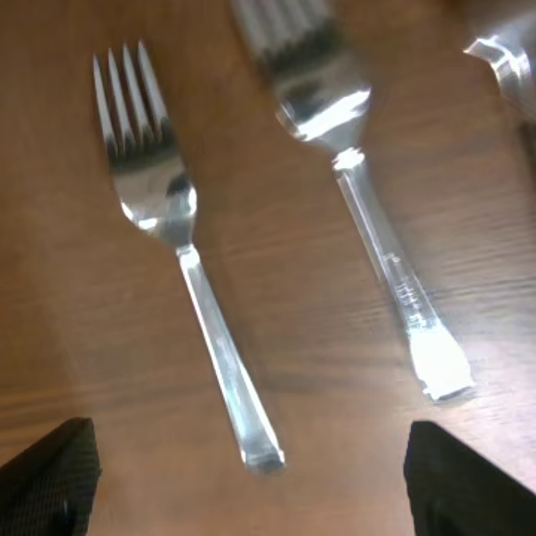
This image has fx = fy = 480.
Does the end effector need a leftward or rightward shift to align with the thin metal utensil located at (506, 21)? Right.
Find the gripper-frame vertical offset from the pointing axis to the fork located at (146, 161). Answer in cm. 3.2 centimetres up.
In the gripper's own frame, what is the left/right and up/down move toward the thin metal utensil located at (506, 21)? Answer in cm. 8.5 centimetres right, 7.9 centimetres up.
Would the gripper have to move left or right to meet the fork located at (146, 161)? Left.
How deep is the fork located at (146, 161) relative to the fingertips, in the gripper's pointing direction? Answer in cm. Approx. 10.5 centimetres.
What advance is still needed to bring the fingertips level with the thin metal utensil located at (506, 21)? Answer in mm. Approx. 104 millimetres.
